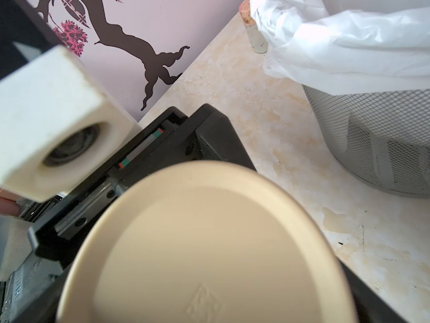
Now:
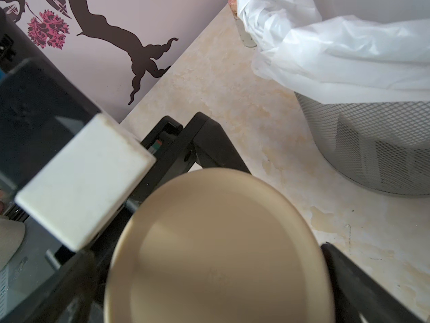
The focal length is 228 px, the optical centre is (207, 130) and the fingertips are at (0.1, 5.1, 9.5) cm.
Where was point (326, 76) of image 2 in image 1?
[336, 67]
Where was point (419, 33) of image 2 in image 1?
[420, 19]
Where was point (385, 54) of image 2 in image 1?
[389, 41]
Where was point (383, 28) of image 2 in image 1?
[387, 17]
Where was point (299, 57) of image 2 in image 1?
[310, 49]
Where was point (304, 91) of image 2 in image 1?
[315, 84]
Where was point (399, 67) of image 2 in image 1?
[404, 54]
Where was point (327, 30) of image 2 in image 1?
[335, 22]
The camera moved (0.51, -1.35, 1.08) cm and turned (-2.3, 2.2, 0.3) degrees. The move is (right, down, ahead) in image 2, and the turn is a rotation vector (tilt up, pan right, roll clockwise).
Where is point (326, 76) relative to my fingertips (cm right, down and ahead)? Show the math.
Match in image 1: (336, 67)
Lens distortion: small
Corrected for the turn = (336, 67) rotated by (2.3, -2.2, -0.3) degrees = (326, 58)
Disparity in y = 58 − 76 = -18 px
Pixels from centre = 58 − 130 = -72 px
Depth = (focal length × move down − pixels from centre × move ahead) / disparity = (228 × (-1.35) − (-72) × 1.08) / (-18) = (-307.8 − (-77.76)) / (-18) = -230.04 / (-18) = 12.8 cm
Right of the camera ≈ 6.7 cm
Down from the camera ≈ -2.8 cm
Offset = (right, down, depth) − fingertips = (6.7, -2.8, 12.8) − (0.1, 5.1, 9.5) = (6.6, -7.9, 3.3) cm
Between the fingers? no
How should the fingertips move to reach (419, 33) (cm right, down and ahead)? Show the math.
Match in image 1: (420, 19)
Lens distortion: small, but non-square pixels can throw off triangulation
Depth by eye ≈ 9.1 cm
Right of the camera ≈ 8.5 cm
Down from the camera ≈ -3.6 cm
Offset = (right, down, depth) − fingertips = (8.5, -3.6, 9.1) − (0.1, 5.1, 9.5) = (8.4, -8.7, -0.4) cm
Between the fingers? no
